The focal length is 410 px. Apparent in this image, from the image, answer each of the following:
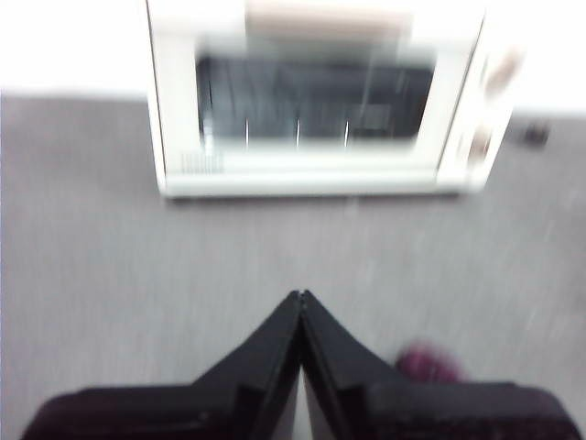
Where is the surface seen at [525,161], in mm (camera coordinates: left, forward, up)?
(-365, 679, 95)

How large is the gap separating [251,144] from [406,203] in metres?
0.22

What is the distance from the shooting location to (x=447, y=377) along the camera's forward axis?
0.30 metres

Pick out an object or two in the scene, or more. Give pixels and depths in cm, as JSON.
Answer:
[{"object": "oven", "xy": [316, 101], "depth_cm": 39.5}, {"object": "eggplant", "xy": [431, 364], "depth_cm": 30.1}]

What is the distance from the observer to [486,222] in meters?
0.50

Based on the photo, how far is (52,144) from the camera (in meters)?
0.57

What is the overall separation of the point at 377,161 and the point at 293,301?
34.1cm

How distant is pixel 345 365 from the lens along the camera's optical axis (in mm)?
85

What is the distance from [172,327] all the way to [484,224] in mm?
372

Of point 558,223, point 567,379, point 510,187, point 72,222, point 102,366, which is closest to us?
point 102,366

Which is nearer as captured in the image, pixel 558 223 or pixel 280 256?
pixel 280 256

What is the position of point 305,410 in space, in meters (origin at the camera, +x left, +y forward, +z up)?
(-0.003, 0.274, -0.125)

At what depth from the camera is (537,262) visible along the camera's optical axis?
44.0 centimetres

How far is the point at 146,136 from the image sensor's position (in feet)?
2.03

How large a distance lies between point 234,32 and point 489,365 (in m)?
0.33

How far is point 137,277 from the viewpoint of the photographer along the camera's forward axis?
1.189ft

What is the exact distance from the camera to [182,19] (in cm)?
32.7

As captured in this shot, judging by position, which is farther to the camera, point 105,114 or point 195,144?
point 105,114
